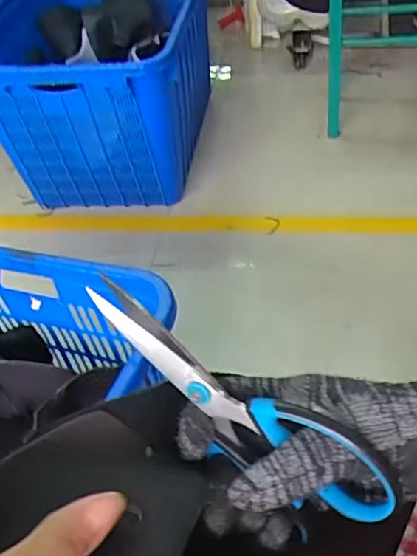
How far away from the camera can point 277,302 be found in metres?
1.252

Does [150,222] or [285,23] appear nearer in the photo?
[150,222]

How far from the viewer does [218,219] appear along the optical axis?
1450 millimetres

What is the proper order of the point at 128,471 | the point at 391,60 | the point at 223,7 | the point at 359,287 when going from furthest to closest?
the point at 223,7 > the point at 391,60 > the point at 359,287 > the point at 128,471

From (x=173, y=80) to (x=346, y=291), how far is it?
635mm

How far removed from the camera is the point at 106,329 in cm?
84.5

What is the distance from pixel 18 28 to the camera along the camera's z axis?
5.397 feet

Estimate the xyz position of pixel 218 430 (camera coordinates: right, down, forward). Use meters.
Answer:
(0.006, 0.085, 0.303)

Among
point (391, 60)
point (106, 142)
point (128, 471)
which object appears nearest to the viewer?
point (128, 471)

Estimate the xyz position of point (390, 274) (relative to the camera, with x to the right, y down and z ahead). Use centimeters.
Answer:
(41.4, -0.9, 123.1)

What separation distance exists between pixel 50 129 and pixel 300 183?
0.623m

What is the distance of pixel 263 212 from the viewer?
144.9cm

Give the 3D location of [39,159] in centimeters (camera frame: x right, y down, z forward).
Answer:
(-40.5, -27.9, 146.9)

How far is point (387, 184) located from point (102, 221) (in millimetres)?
743

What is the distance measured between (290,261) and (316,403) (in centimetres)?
103.2

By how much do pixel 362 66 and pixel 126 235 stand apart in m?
1.064

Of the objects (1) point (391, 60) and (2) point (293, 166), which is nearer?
(2) point (293, 166)

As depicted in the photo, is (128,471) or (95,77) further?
(95,77)

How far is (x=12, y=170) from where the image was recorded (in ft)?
5.360

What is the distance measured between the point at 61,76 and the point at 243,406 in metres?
1.164

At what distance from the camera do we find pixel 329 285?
4.078 ft

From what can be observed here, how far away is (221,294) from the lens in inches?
50.69

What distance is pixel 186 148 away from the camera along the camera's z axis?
155.7 cm
